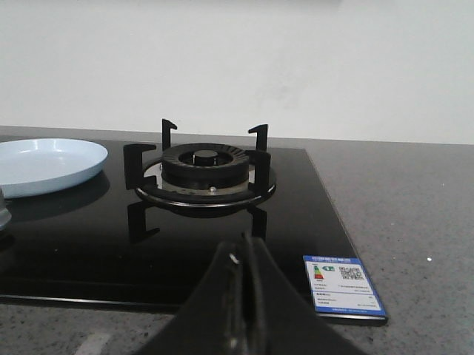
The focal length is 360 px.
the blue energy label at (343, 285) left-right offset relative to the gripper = right 7.5 centimeters
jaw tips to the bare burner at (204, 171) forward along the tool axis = 28.4 centimeters
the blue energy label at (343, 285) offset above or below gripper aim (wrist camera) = down 10.3 centimeters
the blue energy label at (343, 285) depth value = 26.8 centimeters
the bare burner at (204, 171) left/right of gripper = left
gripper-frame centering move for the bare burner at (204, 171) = left 4.0 centimeters, down 7.5 centimeters
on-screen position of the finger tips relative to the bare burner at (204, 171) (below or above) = below
